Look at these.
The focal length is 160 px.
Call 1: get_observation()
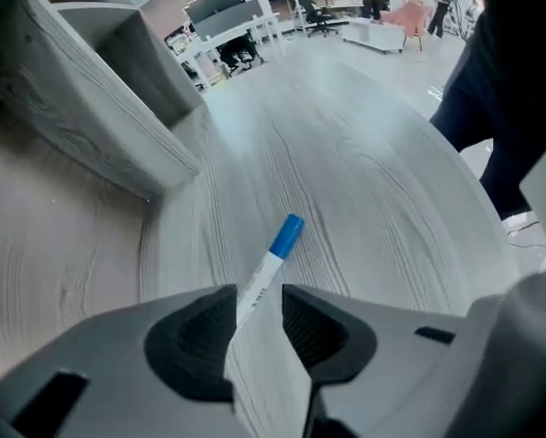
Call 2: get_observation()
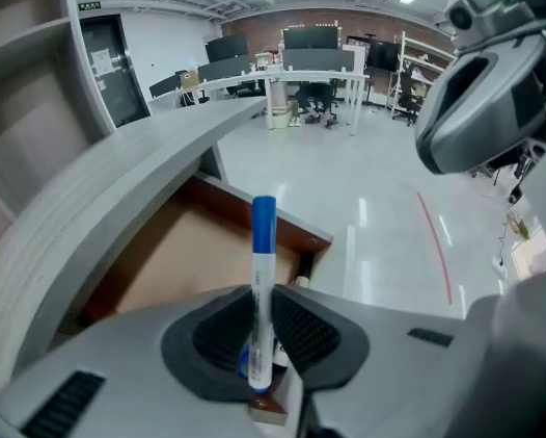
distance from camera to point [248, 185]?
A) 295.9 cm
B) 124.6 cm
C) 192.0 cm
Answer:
B
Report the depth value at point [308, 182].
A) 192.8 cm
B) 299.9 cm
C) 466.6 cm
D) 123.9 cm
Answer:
D
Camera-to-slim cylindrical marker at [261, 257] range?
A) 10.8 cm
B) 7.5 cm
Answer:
A
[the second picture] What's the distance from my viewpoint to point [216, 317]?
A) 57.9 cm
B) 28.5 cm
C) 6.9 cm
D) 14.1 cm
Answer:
C
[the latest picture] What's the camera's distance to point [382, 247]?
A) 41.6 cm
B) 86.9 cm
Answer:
B
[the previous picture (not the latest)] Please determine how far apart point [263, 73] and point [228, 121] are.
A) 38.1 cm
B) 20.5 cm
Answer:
B
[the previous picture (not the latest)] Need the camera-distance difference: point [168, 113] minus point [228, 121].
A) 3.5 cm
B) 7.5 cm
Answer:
B
